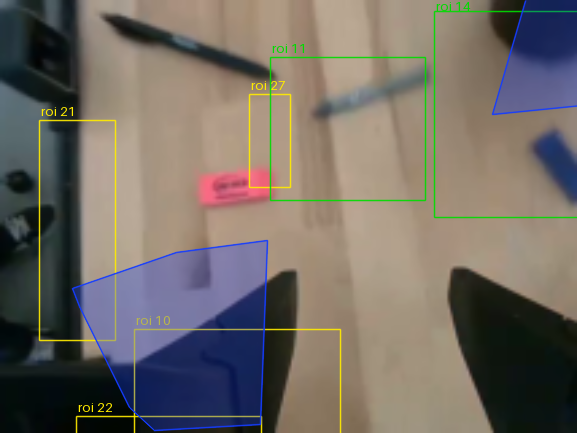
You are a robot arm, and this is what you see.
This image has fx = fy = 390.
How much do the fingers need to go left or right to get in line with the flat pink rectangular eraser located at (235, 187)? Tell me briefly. Close to 80 mm to the left.
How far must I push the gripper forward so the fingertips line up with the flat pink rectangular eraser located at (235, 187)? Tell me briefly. Approximately 163 mm.
